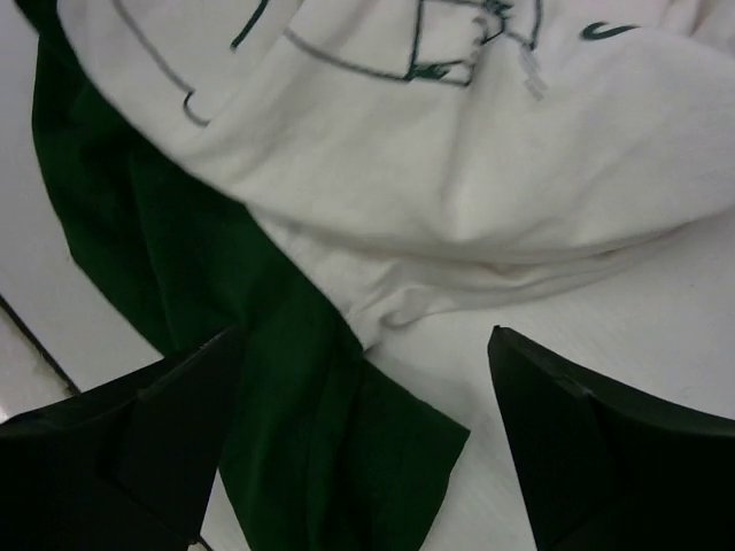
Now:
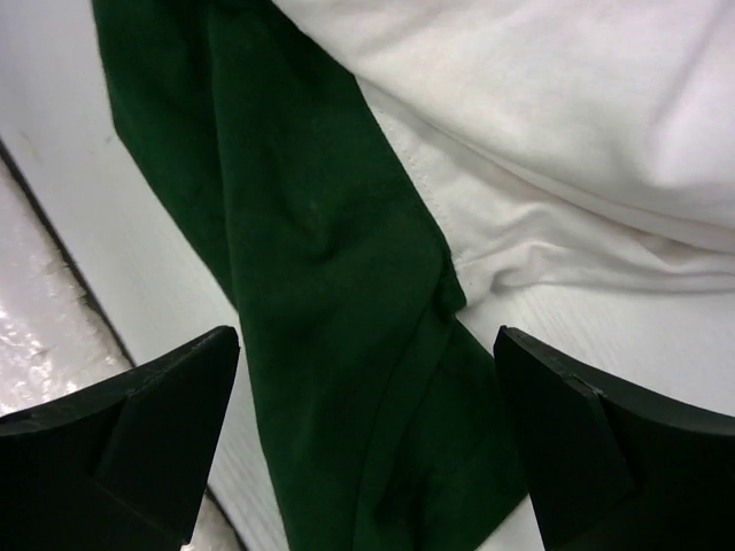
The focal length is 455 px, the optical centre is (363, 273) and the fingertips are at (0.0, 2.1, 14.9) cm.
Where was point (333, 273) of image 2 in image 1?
[256, 341]
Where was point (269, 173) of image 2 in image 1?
[191, 276]
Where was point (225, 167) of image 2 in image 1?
[158, 275]
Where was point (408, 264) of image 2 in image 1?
[306, 327]
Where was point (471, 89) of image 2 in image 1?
[314, 195]
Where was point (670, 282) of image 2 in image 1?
[524, 292]
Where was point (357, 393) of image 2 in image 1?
[293, 435]
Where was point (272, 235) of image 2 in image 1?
[204, 321]
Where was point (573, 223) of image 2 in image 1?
[427, 267]
